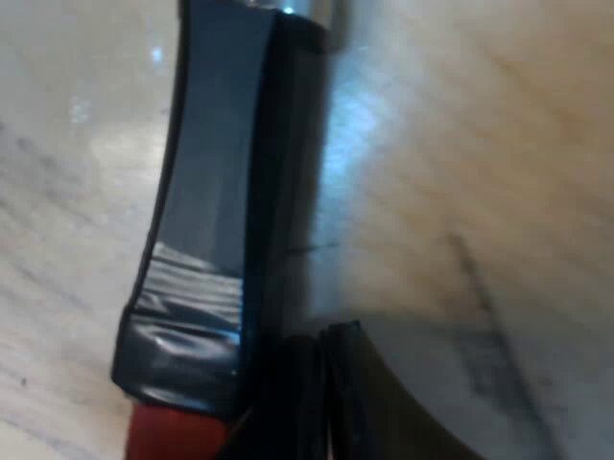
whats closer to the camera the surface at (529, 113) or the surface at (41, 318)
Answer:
surface at (529, 113)
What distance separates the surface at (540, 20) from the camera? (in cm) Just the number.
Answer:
10.3
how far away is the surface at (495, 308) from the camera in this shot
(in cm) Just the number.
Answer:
11.4
